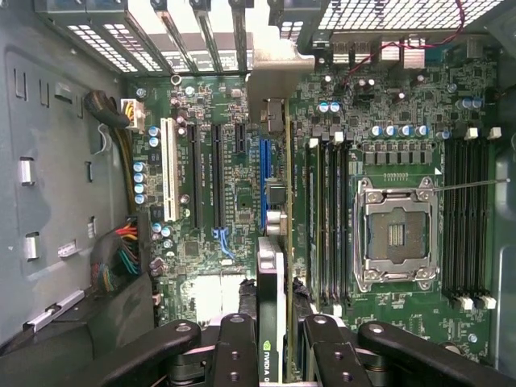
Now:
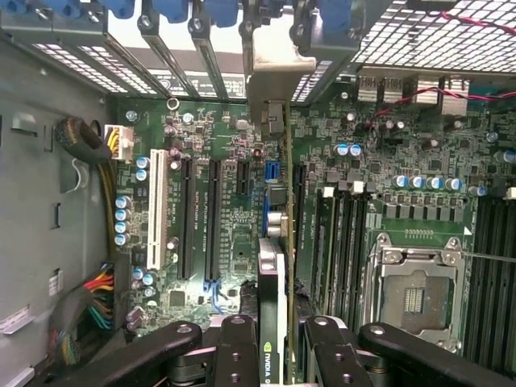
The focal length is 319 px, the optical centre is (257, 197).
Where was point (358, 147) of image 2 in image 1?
[337, 105]
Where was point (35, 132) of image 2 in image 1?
[70, 100]
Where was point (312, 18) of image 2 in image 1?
out of view
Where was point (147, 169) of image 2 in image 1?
[158, 137]
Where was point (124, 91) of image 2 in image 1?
[134, 70]
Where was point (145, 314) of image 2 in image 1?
[165, 264]
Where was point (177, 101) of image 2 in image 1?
[180, 77]
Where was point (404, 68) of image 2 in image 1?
[368, 31]
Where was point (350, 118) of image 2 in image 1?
[327, 79]
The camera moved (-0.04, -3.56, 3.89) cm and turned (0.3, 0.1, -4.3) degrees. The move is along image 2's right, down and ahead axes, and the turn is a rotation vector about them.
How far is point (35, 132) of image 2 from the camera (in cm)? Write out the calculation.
In image 1: (70, 100)
Lens distortion: small
Corrected for the turn = (70, 100) rotated by (-0.3, -0.1, 4.3) degrees = (77, 88)
Shift in y = 88 − 132 = -44 px
Pixels from centre = 88 − 197 = -109 px
Depth = (focal length × move down − pixels from centre × move ahead) ÷ shift = (319 × (-3.56) − (-109) × 3.89) ÷ (-44) = (-1135.64 − (-424.01)) ÷ (-44) = -711.63 ÷ (-44) = 16.2 cm
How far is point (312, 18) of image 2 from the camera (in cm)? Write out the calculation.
In image 1: out of view, so can't triangulate
Estimated depth ≈ 12.4 cm
